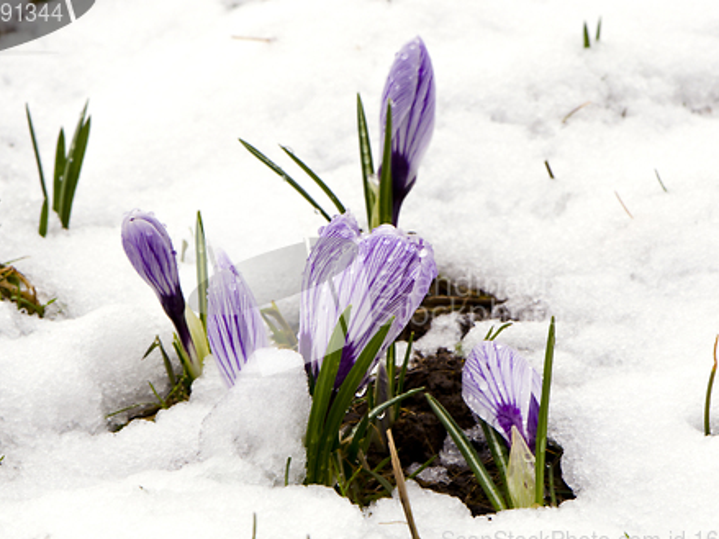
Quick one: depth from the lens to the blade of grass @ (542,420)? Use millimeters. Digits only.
294
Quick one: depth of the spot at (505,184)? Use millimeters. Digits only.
481
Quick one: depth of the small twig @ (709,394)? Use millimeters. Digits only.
322
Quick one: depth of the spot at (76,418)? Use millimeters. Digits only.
352
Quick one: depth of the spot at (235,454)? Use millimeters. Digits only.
318
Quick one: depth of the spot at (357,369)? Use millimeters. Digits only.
295
